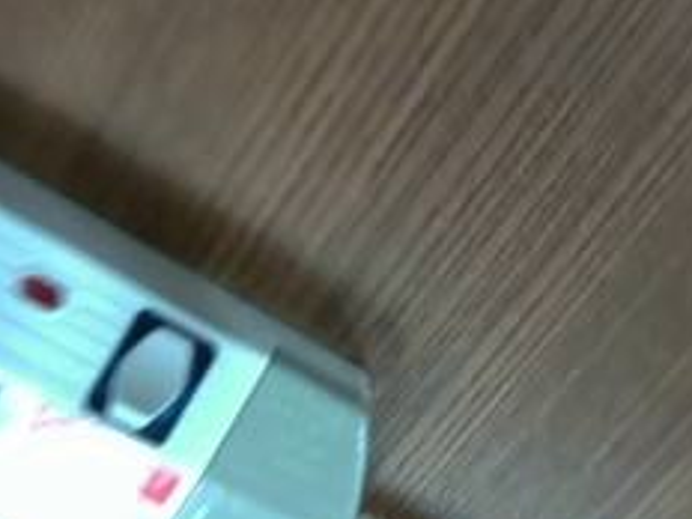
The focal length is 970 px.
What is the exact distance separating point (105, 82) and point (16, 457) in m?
0.069

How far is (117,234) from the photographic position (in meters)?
0.183

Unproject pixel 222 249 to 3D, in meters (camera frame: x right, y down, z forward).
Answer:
(-0.023, -0.002, 0.187)

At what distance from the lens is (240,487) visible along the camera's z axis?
0.177 meters

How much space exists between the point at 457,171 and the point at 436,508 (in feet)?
0.242

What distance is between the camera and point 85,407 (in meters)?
0.172

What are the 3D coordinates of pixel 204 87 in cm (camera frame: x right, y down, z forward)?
(-2.5, -3.1, 17.7)

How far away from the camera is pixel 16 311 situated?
0.169 m

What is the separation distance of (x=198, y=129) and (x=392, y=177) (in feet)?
0.121

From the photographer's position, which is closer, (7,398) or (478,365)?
(7,398)

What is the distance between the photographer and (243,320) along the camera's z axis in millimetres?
182

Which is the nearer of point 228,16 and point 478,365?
point 228,16

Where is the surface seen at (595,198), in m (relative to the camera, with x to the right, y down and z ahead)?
(0.048, -0.012, 0.182)

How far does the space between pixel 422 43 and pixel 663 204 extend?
0.056 m

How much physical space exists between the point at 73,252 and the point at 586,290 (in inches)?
3.78

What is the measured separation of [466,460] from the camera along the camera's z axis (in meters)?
0.202

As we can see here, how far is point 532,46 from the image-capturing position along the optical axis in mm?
172

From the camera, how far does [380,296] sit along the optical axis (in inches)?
7.48

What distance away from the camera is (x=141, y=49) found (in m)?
0.176

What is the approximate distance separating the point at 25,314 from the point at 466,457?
0.092 meters
